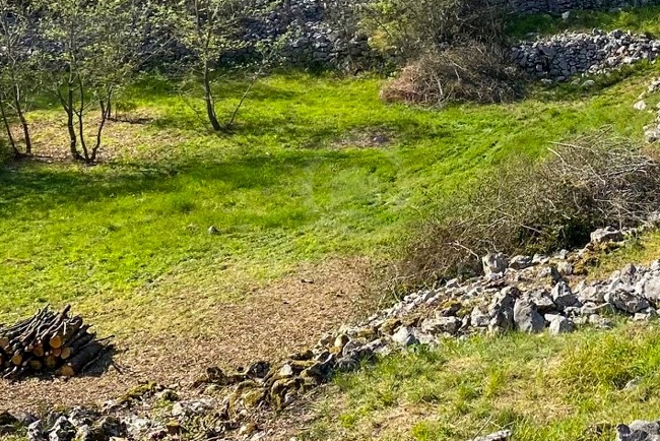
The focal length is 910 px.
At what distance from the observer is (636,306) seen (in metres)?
9.53

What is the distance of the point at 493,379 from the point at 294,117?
18.7 meters

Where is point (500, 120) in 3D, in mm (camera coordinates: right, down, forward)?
(4406, -2589, 23490)

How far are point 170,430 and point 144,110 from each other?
19.9 metres

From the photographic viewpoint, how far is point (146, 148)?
24594mm

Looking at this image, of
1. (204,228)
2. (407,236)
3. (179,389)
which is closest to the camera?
(179,389)

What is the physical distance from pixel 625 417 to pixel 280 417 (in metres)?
3.33

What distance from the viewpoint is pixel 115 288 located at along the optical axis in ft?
52.7

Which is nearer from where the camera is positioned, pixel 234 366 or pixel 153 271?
pixel 234 366

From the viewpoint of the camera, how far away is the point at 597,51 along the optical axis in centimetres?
2669

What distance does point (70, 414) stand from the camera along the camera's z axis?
1020 centimetres

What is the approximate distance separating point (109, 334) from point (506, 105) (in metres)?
14.6

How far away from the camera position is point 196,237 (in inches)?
725

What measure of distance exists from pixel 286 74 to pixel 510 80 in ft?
25.2

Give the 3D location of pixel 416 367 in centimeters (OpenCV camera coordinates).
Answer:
(87, 147, 912)

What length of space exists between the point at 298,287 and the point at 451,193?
3.88 meters

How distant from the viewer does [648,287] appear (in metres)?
9.87

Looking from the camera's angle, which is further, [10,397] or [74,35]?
[74,35]

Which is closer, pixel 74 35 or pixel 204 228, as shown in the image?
pixel 204 228

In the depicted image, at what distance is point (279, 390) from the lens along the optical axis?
9.30m

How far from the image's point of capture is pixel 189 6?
26.0m

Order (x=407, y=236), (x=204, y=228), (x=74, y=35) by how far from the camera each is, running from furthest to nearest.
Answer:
(x=74, y=35), (x=204, y=228), (x=407, y=236)

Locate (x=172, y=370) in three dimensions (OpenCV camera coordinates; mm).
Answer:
(-2071, 1968, 12079)
